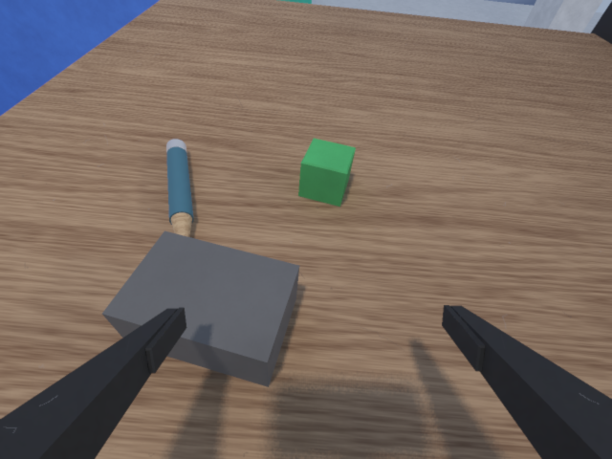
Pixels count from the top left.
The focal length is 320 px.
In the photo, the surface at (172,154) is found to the left of the gripper.
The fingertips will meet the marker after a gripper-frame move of 9.4 centimetres to the left, 3.2 centimetres up and 12.0 centimetres forward.
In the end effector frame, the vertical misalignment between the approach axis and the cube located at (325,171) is 4.3 centimetres up.
